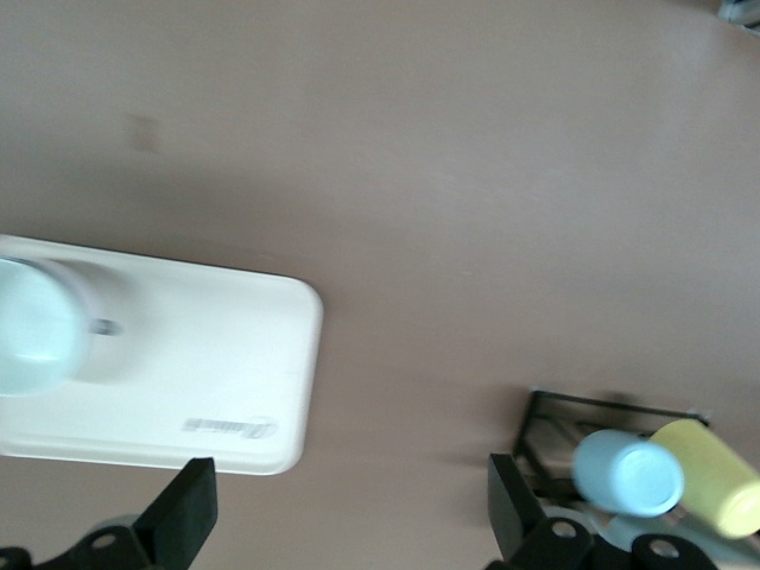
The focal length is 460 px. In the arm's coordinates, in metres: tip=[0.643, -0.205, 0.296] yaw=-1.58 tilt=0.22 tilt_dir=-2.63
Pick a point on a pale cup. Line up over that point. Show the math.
Pale cup: at (36, 328)
Spot straight below the gripper: (337, 268)
Gap right in the picture ≈ -0.274 m
Gap up in the picture ≈ -0.037 m
Picture right, in the arm's axes = (cos(yaw), sin(yaw)) = (cos(-1.58), sin(-1.58)) = (-0.009, -1.000)
Picture up, in the arm's axes = (-sin(yaw), cos(yaw)) = (1.000, -0.009)
Move = gap right × picture right + gap up × picture up = -0.274 × (-0.009, -1.000) + (-0.037) × (1.000, -0.009) = (-0.035, 0.274) m
New position = tip + move = (0.643, -0.205) + (-0.035, 0.274) = (0.608, 0.069) m
Length of the move = √((-0.035)² + 0.274²) = 0.276 m
Lined up to begin with (within 0.02 m)? 0.276 ≥ 0.02, so no
